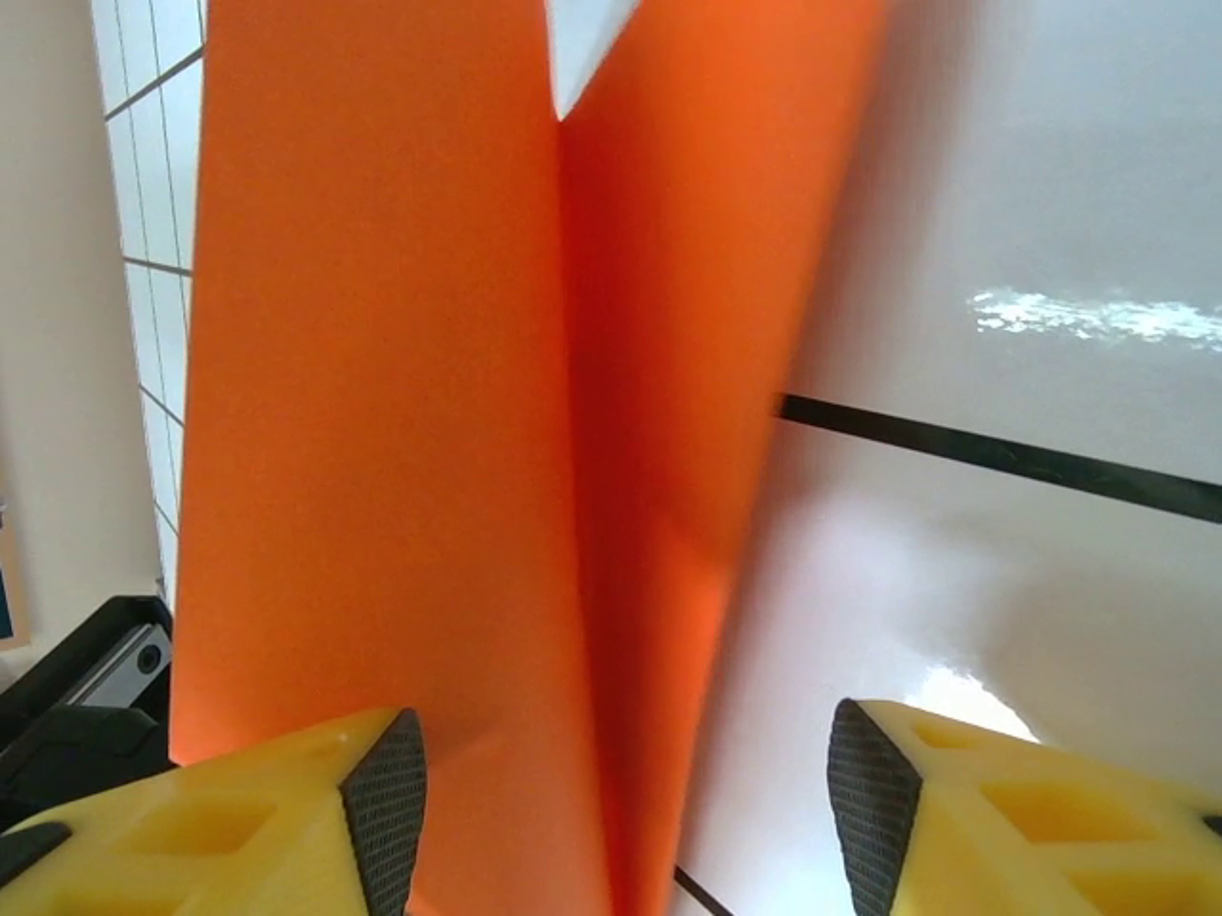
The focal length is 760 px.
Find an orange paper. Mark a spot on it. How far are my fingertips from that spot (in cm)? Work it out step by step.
Where the fingertips would meet: pixel (627, 744), depth ≈ 9.3 cm
Orange paper: pixel (493, 329), depth ≈ 10.7 cm
Forward = object depth - fingertip depth = 10.7 - 9.3 = 1.4 cm
Right of the fingertips ≈ -1.9 cm
Down from the fingertips ≈ -5.4 cm
Total distance = √(forward² + right² + down²) = √(1.4² + (-1.9)² + (-5.4)²) = 5.9 cm
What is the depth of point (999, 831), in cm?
6.0
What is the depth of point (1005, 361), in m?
0.090
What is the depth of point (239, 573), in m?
0.094
